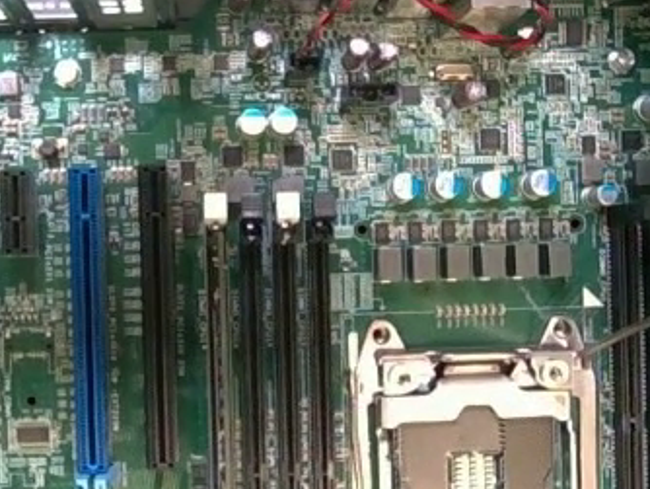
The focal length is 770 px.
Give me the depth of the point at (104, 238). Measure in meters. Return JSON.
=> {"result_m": 0.223}
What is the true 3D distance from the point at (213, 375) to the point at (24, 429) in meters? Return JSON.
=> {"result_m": 0.060}
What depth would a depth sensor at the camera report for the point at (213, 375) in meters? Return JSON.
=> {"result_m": 0.229}
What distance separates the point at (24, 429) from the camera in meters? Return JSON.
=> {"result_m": 0.221}
